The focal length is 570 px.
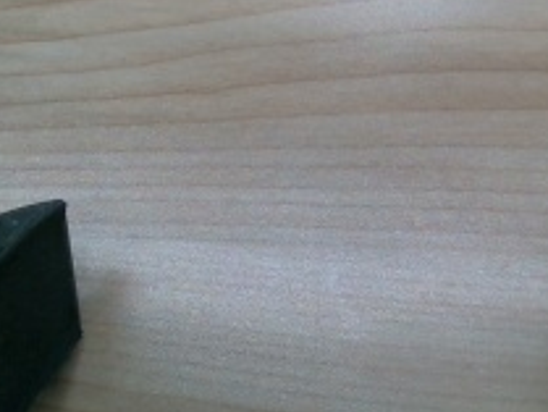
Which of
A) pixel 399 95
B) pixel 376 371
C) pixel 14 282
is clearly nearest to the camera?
pixel 14 282

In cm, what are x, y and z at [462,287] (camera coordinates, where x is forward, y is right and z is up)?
(12.1, 4.1, -1.7)

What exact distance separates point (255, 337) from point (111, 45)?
8.8 cm

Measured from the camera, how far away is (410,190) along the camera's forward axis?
5.16 inches

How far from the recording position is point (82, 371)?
0.10m

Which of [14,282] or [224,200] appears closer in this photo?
[14,282]

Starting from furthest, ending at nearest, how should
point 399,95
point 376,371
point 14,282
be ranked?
point 399,95 > point 376,371 > point 14,282

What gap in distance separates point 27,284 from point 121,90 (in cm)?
7.9

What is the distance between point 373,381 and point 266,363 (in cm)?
2.2

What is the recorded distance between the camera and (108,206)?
13.5 cm

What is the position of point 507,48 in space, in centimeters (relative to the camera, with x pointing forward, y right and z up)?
(14.6, 6.2, 4.2)

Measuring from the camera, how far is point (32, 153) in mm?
142

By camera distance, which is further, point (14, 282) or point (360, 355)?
point (360, 355)

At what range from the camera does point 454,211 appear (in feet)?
0.42

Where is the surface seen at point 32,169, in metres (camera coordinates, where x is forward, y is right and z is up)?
(0.140, -0.058, 0.009)

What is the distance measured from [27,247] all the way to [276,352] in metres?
0.06

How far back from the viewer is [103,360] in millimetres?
107

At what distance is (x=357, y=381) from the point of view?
0.12 meters

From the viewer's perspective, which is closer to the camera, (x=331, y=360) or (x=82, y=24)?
(x=331, y=360)

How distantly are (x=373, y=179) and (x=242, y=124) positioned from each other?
1.38 inches

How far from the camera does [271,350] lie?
119mm

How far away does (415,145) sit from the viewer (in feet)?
0.45

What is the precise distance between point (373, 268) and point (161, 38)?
0.09 metres
